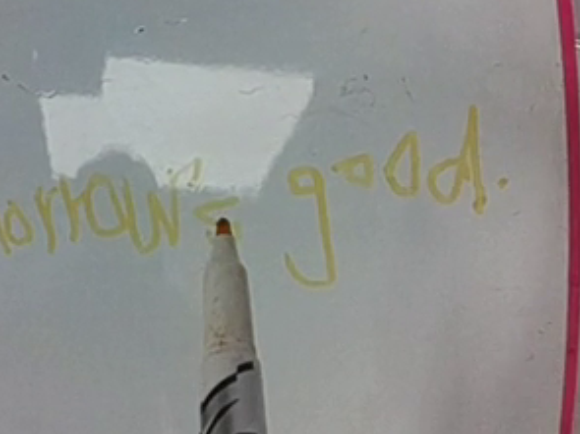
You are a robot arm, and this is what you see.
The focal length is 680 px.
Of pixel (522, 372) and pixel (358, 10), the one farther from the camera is pixel (522, 372).
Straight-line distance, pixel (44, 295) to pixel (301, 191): 125 millimeters.
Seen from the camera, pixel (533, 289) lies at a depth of 262 millimeters.
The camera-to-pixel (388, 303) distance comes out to 269 millimeters.
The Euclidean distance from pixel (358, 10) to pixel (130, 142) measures 99 millimeters.
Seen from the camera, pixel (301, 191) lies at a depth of 254 millimeters.
